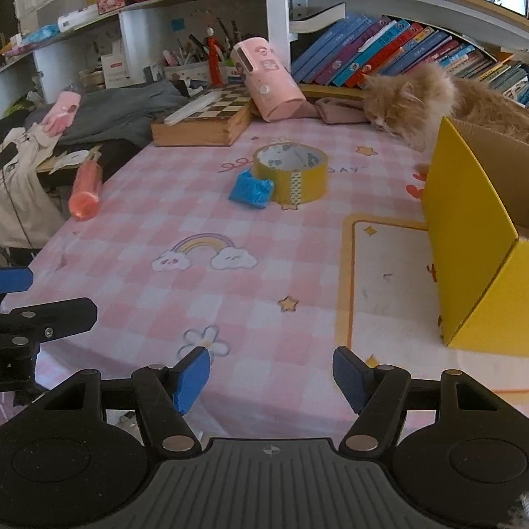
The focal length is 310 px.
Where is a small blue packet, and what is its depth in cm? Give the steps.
Pixel: (251, 189)
Edges: (235, 182), (271, 198)
Apparent size = sqrt((271 - 235)^2 + (198 - 182)^2) = 39 px
Physical size: about 4.4 cm
Distance from the camera = focal length * physical size / apparent size = 310 * 4.4 / 39 = 35.0 cm
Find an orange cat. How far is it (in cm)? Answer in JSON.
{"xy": [438, 105], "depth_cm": 40.5}
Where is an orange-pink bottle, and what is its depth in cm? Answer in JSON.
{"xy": [85, 190], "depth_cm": 33.2}
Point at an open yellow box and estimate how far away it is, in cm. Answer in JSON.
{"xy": [489, 268], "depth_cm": 16.4}
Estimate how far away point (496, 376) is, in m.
0.196
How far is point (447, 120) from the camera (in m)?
0.254
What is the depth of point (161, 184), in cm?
39.8
